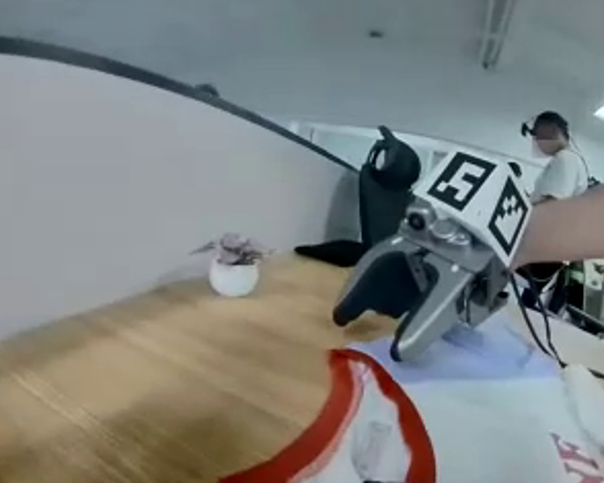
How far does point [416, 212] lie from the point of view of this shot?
30.0 cm.
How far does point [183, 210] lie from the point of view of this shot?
39.2 cm.
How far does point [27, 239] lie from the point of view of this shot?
20.8 cm.
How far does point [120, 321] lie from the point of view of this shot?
26.0 cm.
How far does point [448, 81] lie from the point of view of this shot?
453.3 cm.
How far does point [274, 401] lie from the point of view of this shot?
19.0 cm.
